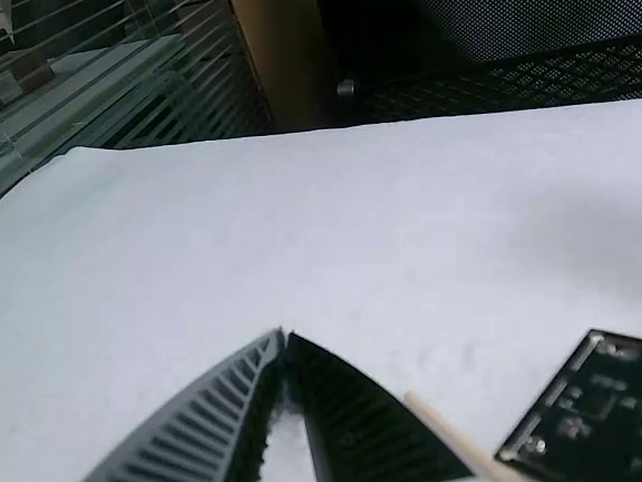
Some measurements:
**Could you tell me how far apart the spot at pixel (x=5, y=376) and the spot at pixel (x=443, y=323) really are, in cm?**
28.0 cm

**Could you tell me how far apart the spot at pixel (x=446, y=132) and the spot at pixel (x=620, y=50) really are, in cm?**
35.8 cm

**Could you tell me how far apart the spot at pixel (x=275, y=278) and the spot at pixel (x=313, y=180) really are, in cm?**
12.4 cm

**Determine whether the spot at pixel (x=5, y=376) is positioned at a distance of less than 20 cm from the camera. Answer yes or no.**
No

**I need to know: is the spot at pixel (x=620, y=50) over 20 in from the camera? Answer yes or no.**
Yes

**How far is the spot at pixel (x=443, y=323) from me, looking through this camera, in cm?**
27.5 cm

